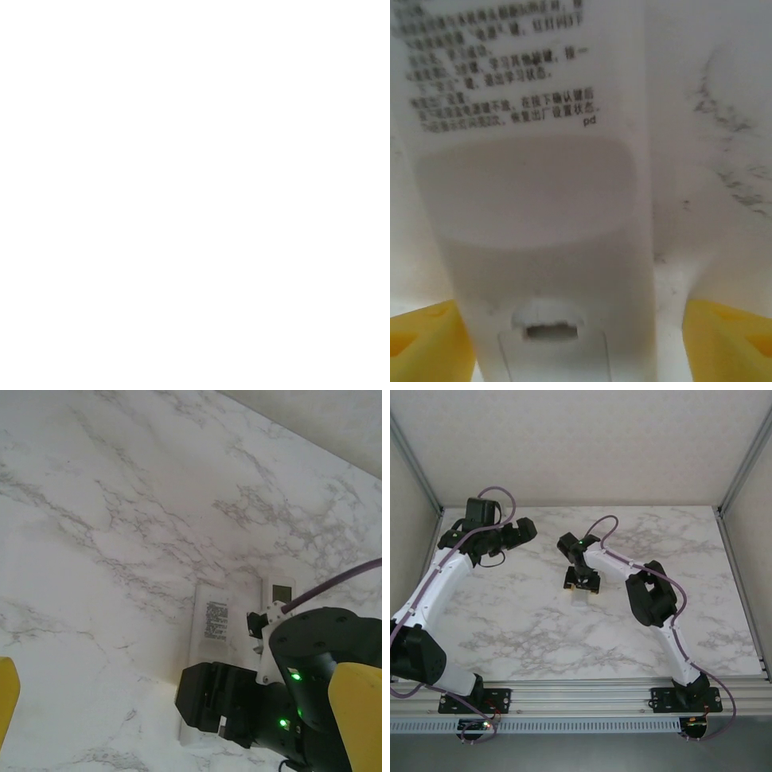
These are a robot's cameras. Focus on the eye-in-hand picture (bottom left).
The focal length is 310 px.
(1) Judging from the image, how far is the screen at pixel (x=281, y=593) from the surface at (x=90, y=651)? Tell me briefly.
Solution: From the screen at pixel (x=281, y=593) to the surface at (x=90, y=651) it is 0.266 metres.
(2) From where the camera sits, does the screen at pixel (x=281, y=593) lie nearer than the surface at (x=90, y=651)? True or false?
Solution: false
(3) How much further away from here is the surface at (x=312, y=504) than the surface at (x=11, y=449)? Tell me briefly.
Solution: With the surface at (x=11, y=449) set to zero depth, the surface at (x=312, y=504) sits at 0.234 metres.
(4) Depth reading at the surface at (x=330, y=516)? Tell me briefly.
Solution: In this image, the depth of the surface at (x=330, y=516) is roughly 0.544 metres.
